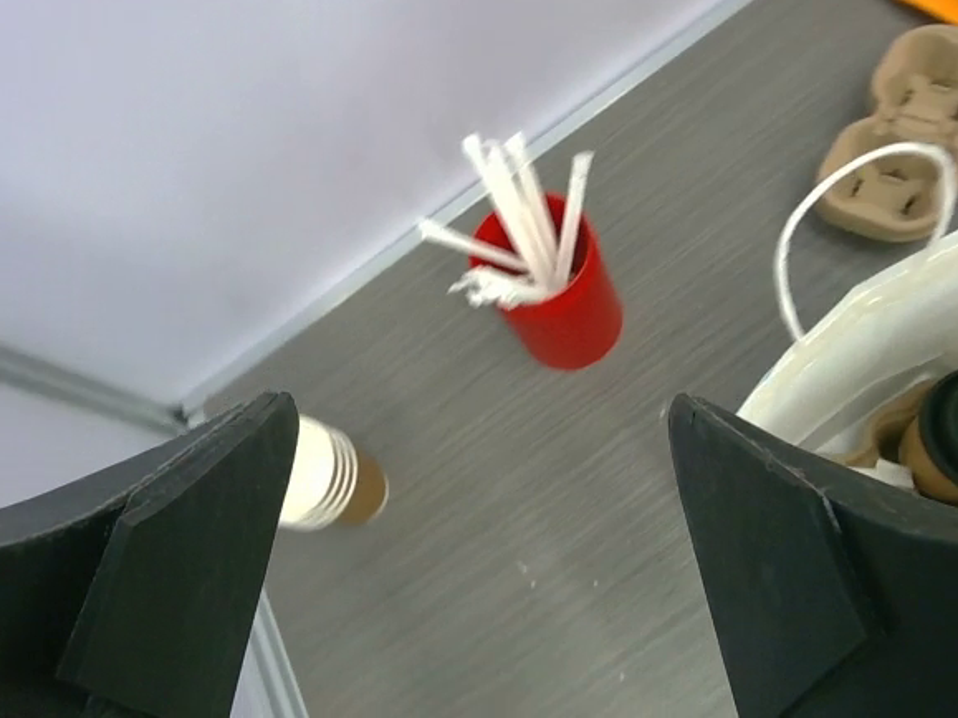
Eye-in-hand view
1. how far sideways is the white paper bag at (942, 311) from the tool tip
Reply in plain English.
For the white paper bag: 283 mm to the right.
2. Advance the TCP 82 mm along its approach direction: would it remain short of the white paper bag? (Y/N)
Y
